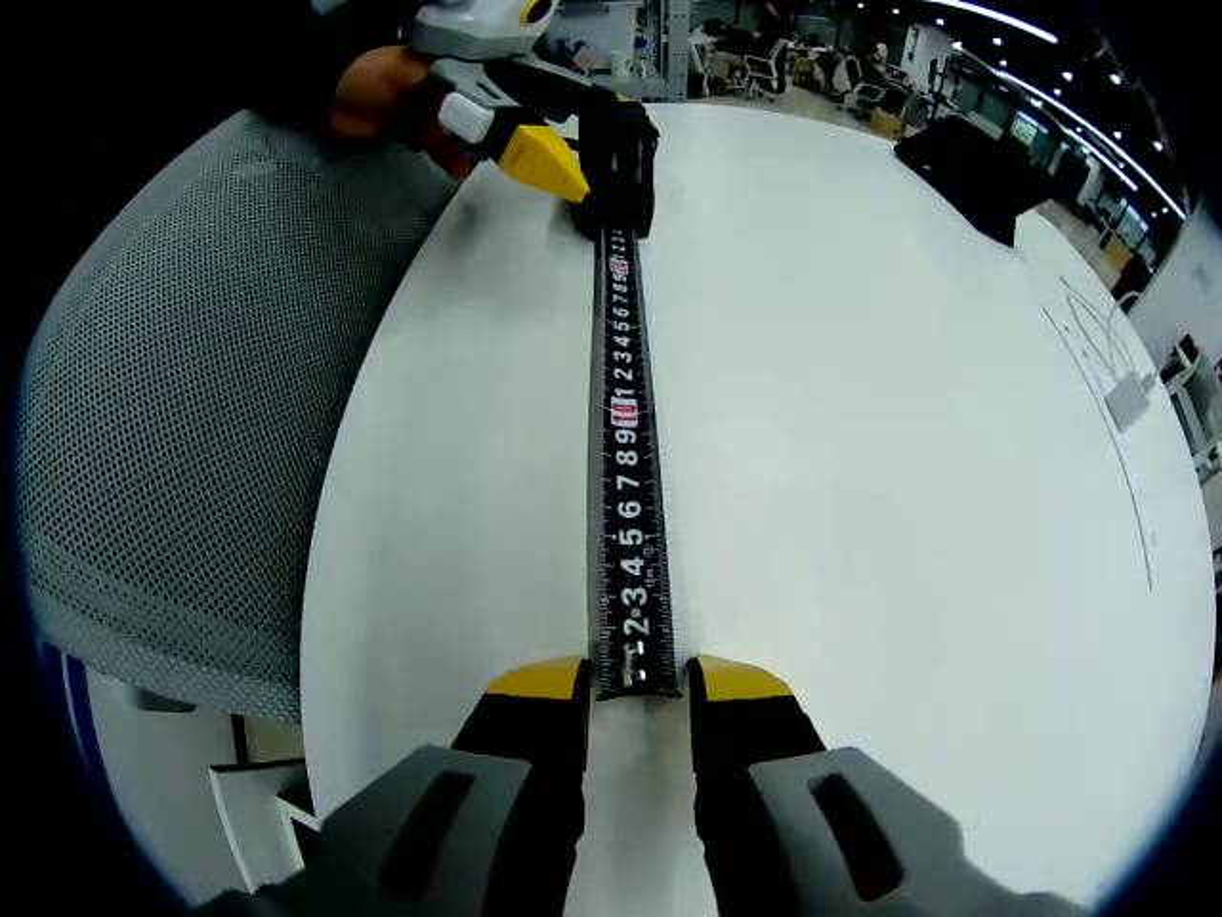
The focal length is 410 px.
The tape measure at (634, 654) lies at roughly 11.8 centimeters from the camera.
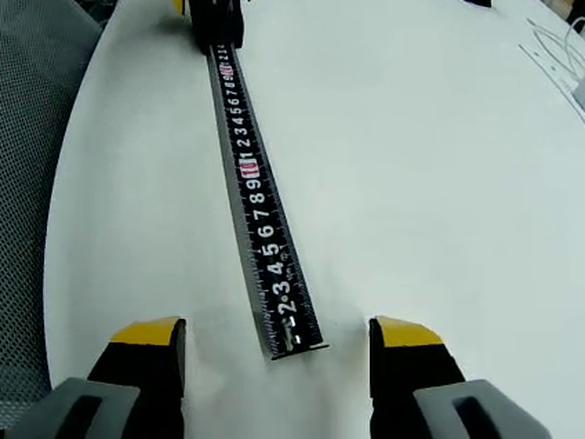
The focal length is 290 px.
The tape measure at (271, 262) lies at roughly 14.2 centimeters from the camera.
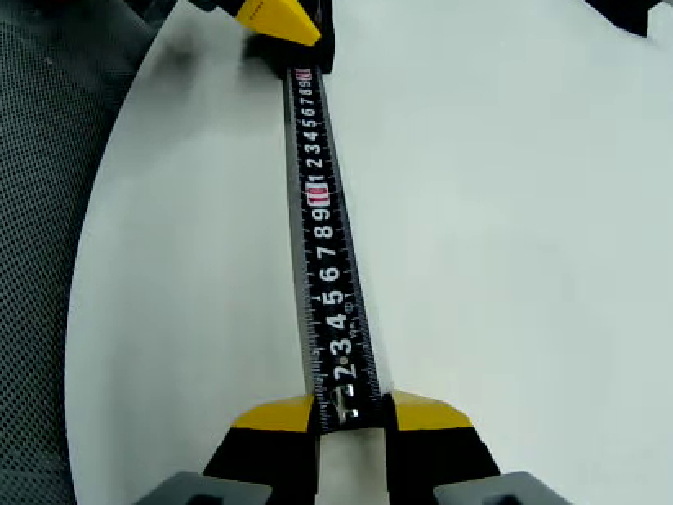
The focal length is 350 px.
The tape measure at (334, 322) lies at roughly 12.9 centimeters from the camera.
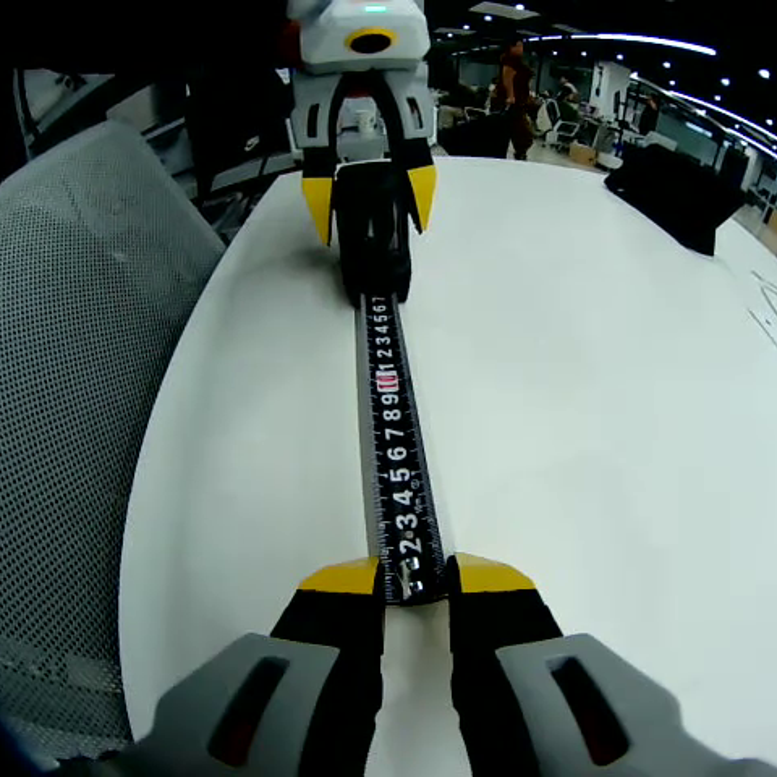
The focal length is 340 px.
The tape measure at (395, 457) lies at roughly 14.5 centimeters from the camera.
